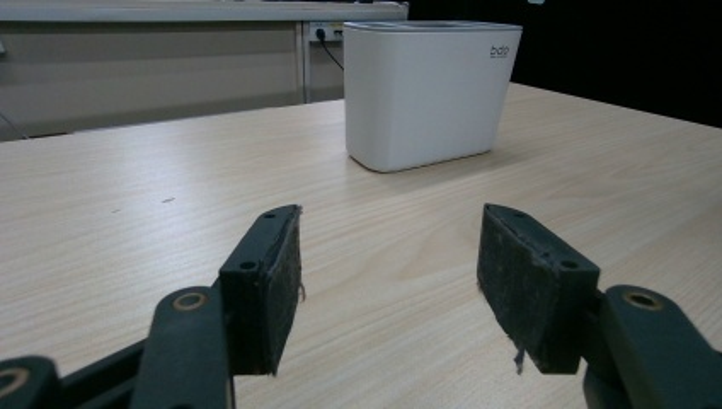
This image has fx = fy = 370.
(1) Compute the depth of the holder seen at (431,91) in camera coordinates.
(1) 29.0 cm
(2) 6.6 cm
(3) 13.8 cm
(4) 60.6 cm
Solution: (1)
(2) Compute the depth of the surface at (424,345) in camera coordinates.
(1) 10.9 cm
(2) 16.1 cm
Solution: (2)
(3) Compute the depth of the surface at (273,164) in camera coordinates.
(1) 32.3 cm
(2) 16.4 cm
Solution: (1)
